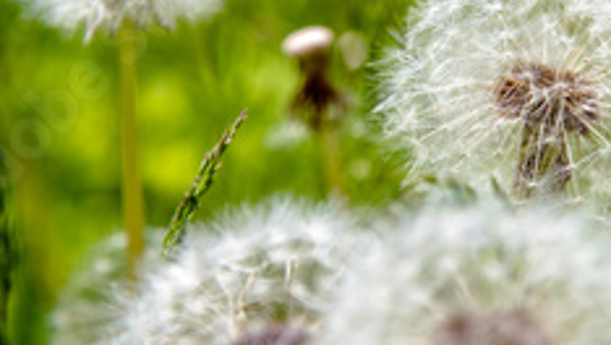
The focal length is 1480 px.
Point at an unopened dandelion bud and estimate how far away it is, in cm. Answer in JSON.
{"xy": [314, 74], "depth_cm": 25.2}
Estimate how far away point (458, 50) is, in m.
0.23
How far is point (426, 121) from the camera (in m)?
0.23
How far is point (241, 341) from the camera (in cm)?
19.5
